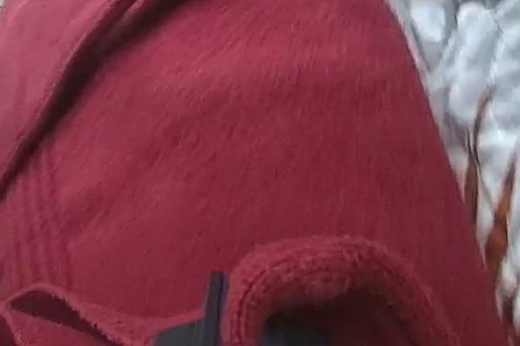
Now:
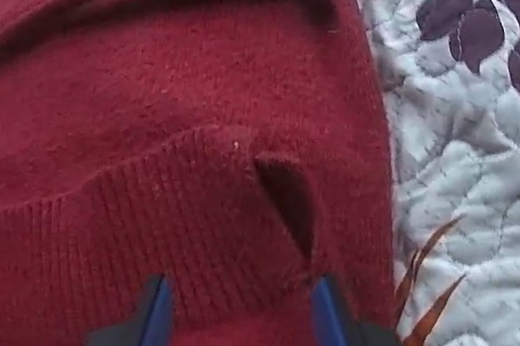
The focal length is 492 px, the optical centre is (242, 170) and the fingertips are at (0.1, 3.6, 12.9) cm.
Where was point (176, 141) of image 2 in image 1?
[222, 114]
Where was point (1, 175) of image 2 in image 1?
[95, 206]
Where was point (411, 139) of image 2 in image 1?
[425, 23]
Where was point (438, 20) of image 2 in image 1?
out of view
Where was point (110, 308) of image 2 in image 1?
[201, 297]
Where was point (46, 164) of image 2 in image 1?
[127, 180]
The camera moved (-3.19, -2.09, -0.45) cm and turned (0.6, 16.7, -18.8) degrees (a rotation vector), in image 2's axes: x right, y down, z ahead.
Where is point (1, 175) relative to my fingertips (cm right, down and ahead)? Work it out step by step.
Same point in image 1: (95, 206)
Lens distortion: too large to triangulate
Estimated depth ≈ 24.7 cm
Right of the camera ≈ -13.3 cm
Down from the camera ≈ 0.3 cm
Offset = (right, down, depth) - fingertips = (-13.3, 0.3, 24.7) - (0.1, 3.6, 12.9) = (-13.4, -3.3, 11.8) cm
Between the fingers? no
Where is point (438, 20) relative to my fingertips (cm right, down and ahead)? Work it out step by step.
Same point in image 1: out of view, so can't triangulate
Estimated depth ≈ 15.8 cm
Right of the camera ≈ 6.9 cm
Down from the camera ≈ -5.3 cm
Offset = (right, down, depth) - fingertips = (6.9, -5.3, 15.8) - (0.1, 3.6, 12.9) = (6.8, -8.9, 2.9) cm
Between the fingers? no
